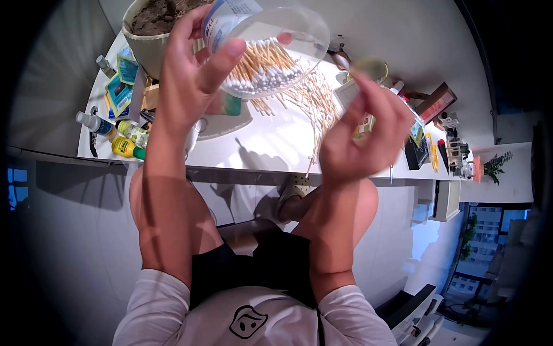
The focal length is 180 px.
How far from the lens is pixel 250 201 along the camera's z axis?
27.29 inches

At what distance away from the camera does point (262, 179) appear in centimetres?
112.4

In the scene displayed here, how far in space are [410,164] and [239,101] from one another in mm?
566

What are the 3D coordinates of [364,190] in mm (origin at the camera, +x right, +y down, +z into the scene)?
(170, 47, 310)

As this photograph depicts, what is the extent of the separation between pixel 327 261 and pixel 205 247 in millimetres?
205

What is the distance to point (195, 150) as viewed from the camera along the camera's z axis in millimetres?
303

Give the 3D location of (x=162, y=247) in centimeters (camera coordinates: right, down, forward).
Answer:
(-13.9, 9.9, 16.7)

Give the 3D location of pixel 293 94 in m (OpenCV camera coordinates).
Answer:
(0.037, -0.158, 0.363)

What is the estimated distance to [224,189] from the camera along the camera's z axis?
25.98 inches

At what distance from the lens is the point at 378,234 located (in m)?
0.924

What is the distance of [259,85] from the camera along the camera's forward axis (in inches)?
7.05

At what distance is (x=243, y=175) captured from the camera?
3.617 feet

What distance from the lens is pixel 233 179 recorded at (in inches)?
42.96

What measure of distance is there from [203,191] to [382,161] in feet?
2.056

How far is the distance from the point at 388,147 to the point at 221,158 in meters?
0.274

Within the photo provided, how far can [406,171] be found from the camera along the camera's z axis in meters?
0.493
